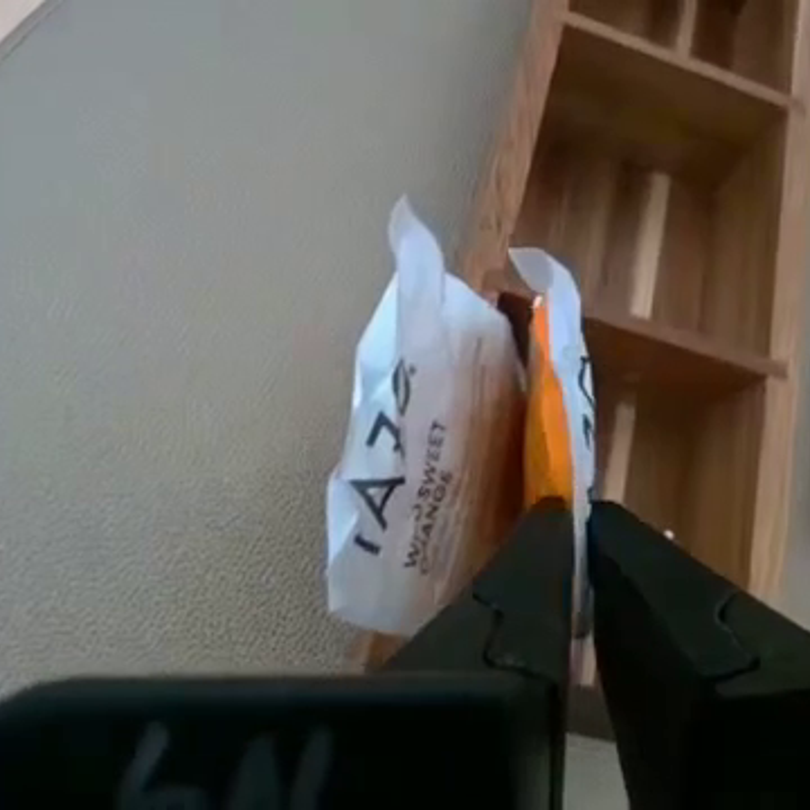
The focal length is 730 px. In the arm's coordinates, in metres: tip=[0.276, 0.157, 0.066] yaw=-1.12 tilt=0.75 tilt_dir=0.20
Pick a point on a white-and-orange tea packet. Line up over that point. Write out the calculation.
White-and-orange tea packet: pixel (552, 383)
Spot straight below the gripper: (487, 600)
Gap right in the image ≈ -0.007 m, after correcting for the viewing angle (in raw pixels, the point is right of the landing spot)
Gap up in the image ≈ 0.019 m
Image right, in the arm's axes = (cos(yaw), sin(yaw)) = (cos(-1.12), sin(-1.12)) = (0.436, -0.900)
Image up, in the arm's axes = (-sin(yaw), cos(yaw)) = (0.900, 0.436)
Move = gap right × image right + gap up × image up = -0.007 × (0.436, -0.900) + 0.019 × (0.900, 0.436) = (0.014, 0.015) m
Goal = tip + move = (0.276, 0.157) + (0.014, 0.015) = (0.290, 0.172) m
Length of the move = √(0.014² + 0.015²) = 0.021 m
Lined up to begin with (within 0.02 m)? 0.021 ≥ 0.02, so no
